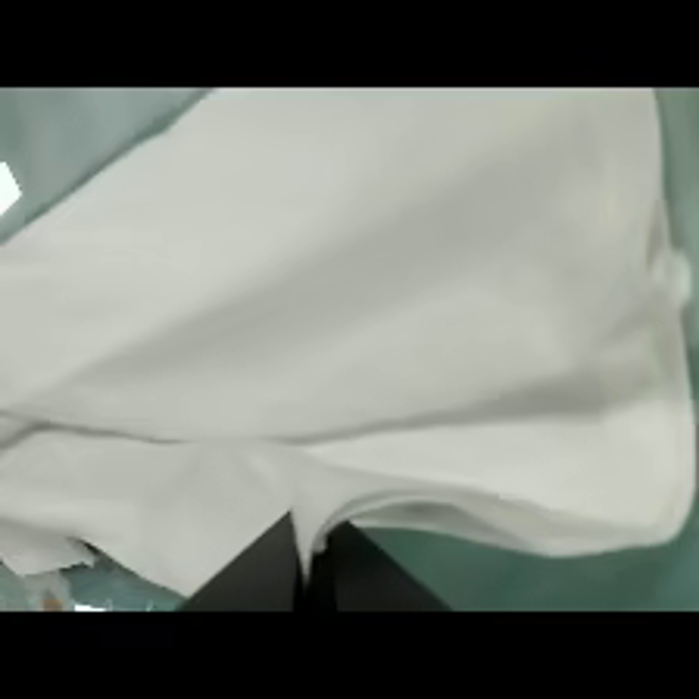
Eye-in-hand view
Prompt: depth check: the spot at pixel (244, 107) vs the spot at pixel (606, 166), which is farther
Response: The spot at pixel (244, 107).

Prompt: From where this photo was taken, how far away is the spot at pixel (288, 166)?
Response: 31.1 centimeters.

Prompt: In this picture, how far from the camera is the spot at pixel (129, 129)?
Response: 39.2 centimeters.

